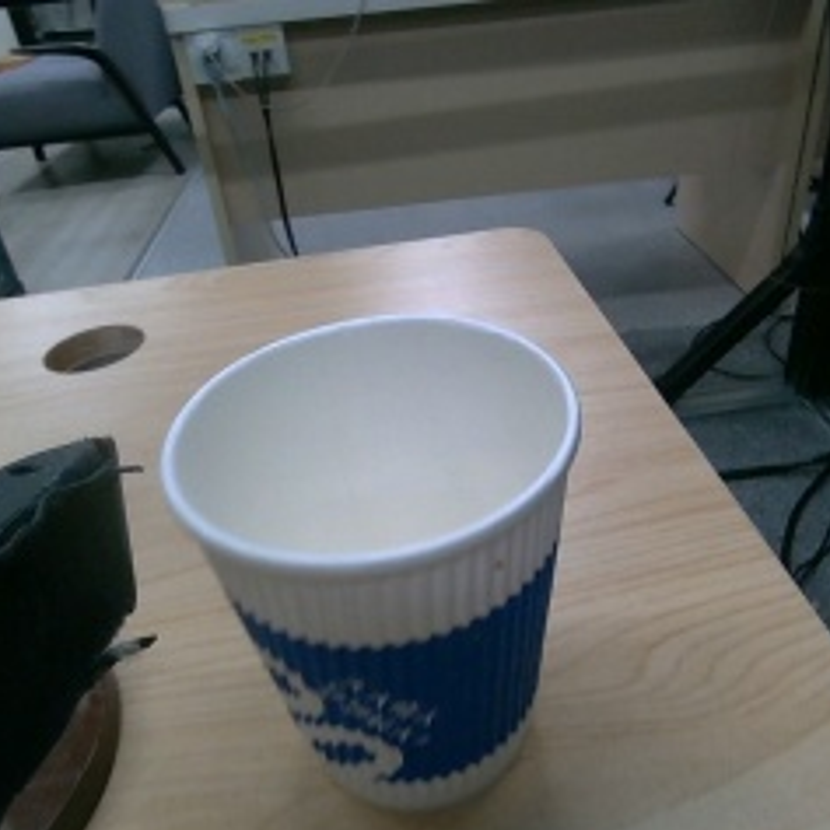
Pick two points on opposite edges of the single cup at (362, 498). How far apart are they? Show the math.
Real size ≈ 9.8 cm
Endpoints: (319, 751), (393, 316)
Size in pixels = sqrt((393 - 319)^2 + (751 - 316)^2) = 441 px
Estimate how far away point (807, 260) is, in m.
1.256
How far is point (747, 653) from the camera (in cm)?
20.2
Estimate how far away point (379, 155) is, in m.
1.481
